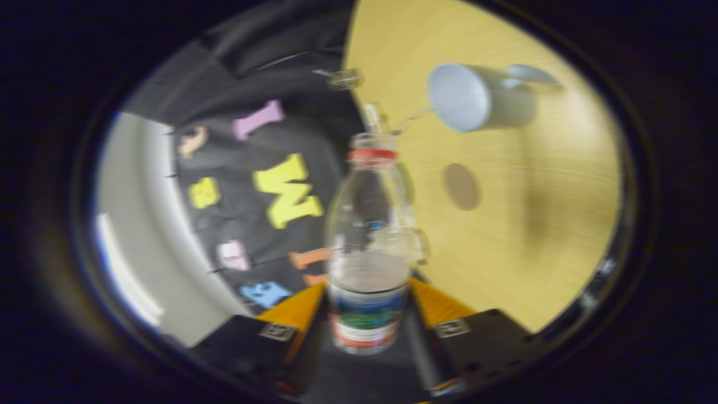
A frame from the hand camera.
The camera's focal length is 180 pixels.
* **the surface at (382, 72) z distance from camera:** 0.368 metres
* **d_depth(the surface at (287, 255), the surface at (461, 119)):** 0.785 metres
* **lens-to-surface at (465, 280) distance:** 0.424 metres
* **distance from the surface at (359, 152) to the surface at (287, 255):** 0.962 metres
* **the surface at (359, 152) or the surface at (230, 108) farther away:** the surface at (230, 108)
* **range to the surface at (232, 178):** 0.811 metres
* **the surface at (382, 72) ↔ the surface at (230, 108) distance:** 0.924 metres
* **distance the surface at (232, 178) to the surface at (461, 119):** 1.067 metres
